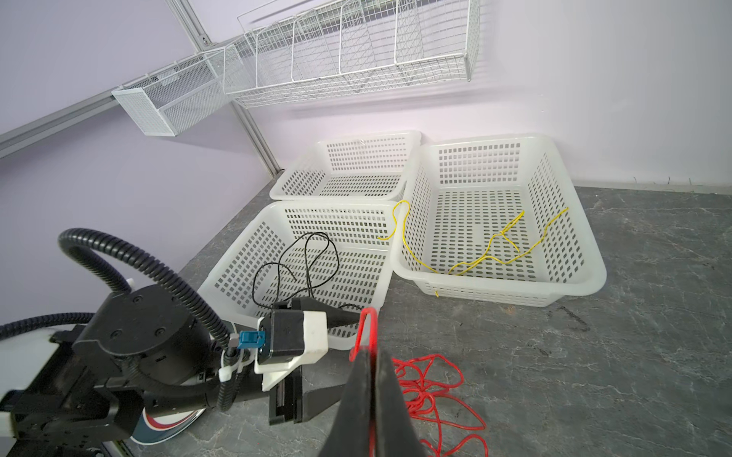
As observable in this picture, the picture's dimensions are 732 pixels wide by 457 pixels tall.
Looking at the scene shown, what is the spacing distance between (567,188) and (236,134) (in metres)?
0.926

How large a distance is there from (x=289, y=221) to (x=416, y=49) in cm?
44.8

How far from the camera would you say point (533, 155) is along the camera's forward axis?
0.518 m

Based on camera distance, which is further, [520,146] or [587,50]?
[520,146]

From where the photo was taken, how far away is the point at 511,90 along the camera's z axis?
514 mm

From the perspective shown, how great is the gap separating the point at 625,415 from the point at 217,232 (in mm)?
976

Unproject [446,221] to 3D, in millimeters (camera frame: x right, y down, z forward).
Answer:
(163, 3, 548)

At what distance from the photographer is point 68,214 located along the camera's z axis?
21.90 inches

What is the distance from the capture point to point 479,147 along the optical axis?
0.556 m

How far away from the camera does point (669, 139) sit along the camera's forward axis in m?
0.457

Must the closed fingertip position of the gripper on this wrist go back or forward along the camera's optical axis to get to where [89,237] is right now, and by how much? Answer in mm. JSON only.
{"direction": "forward", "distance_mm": 50}

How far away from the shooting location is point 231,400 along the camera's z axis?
0.701 ft

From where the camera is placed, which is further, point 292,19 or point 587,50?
point 292,19

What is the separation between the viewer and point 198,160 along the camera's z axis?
77.5 centimetres

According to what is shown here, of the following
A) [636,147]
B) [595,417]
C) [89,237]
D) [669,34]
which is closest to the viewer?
[89,237]

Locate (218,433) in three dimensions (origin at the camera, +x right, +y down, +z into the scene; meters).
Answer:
(-0.232, 0.305, 0.391)

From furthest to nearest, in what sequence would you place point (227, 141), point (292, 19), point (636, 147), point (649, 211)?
point (227, 141) → point (292, 19) → point (636, 147) → point (649, 211)

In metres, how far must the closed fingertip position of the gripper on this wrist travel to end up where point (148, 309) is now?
0.200

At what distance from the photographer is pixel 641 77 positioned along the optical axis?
421 mm

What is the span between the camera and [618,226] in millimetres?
446

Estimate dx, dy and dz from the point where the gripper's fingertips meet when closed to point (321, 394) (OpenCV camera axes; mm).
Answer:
(-45, 103, 146)

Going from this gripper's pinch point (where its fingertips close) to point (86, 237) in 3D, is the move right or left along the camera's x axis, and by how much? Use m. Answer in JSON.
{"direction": "left", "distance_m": 0.158}

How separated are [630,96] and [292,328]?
0.629m

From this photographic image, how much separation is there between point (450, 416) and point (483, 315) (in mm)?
144

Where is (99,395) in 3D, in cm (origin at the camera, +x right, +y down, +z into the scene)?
(-22.6, 13.7, 21.4)

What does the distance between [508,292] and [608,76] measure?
0.413 m

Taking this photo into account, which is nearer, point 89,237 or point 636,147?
point 89,237
